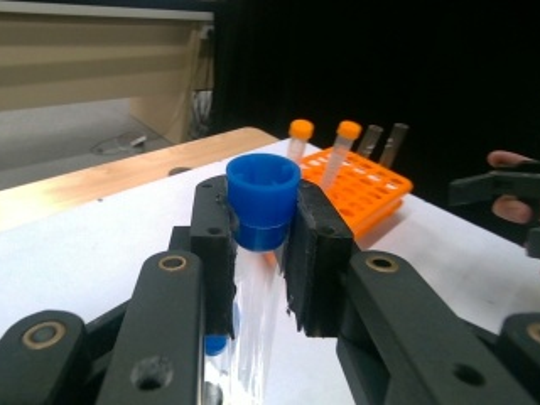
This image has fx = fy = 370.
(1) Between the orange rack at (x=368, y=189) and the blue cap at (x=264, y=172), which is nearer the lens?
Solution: The blue cap, I think.
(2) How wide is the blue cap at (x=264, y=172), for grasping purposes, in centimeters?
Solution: Best guess: 1.7 centimeters.
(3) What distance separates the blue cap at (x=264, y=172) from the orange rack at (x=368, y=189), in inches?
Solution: Close to 15.0 inches.
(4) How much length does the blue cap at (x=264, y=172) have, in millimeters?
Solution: Estimated 28 millimeters.
